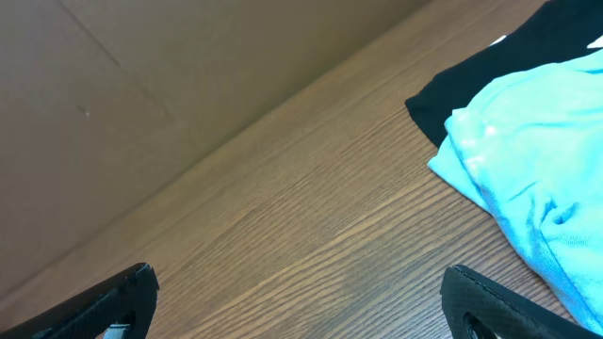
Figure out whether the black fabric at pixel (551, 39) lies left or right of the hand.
Right.
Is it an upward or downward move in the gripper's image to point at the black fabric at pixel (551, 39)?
Up.
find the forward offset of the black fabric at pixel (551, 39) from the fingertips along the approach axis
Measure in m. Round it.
The black fabric at pixel (551, 39) is 0.30m ahead.
